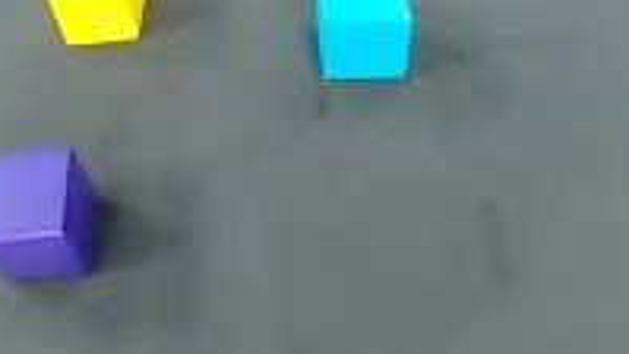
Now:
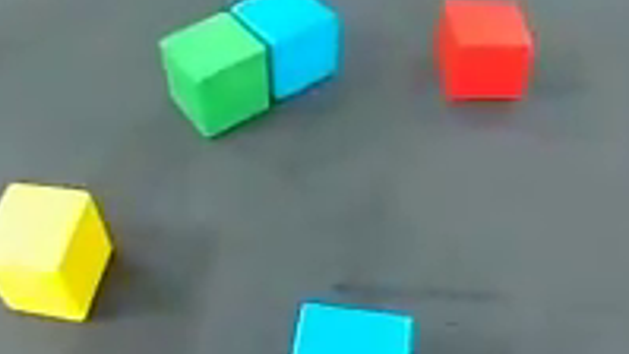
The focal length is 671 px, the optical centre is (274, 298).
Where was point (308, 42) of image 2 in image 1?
out of view
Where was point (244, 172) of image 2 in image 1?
out of view
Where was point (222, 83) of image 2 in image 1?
out of view
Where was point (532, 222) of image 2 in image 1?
out of view
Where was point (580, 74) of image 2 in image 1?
out of view
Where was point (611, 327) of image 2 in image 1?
out of view
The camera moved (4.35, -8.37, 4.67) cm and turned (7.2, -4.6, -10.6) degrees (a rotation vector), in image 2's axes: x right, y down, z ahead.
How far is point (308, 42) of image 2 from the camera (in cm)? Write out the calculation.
Same point in image 1: out of view, so can't triangulate
Depth by eye: about 24.2 cm
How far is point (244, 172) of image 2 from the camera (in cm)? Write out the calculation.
Same point in image 1: out of view, so can't triangulate
Depth by eye: about 23.8 cm
